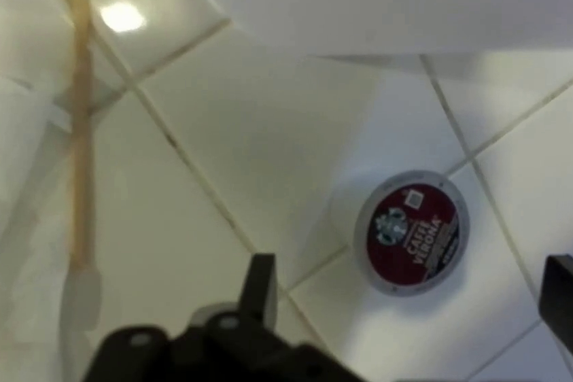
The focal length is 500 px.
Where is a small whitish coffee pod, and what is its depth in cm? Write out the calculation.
Pixel: (400, 215)
Opposite edges: (353, 255), (460, 194)
Size in pixels = sqrt((460 - 353)**2 + (255 - 194)**2) = 123 px
Physical size ~ 4.9 cm
Distance = focal length * physical size / size in pixels = 500 * 4.9 / 123 = 19.9 cm
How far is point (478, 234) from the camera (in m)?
0.257
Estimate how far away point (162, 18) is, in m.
0.186
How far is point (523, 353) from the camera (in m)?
0.289
